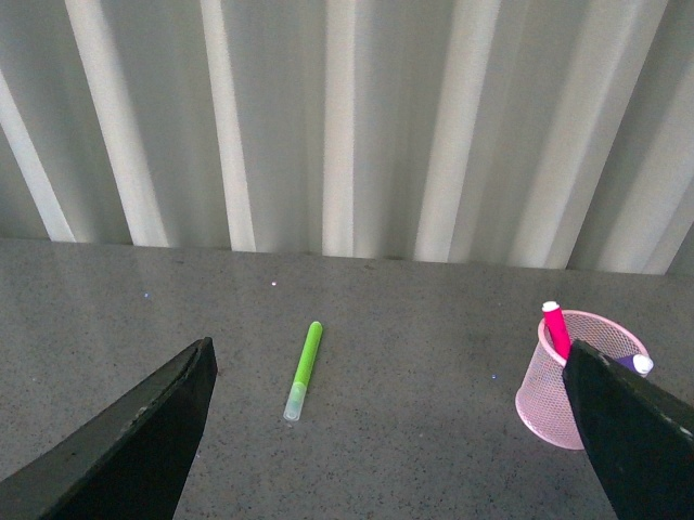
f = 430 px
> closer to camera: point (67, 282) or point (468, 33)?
point (468, 33)
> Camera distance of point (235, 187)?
~24.0 in
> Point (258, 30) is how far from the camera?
~20.4 in
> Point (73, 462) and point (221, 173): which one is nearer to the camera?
point (73, 462)
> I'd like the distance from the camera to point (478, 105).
~21.1 in
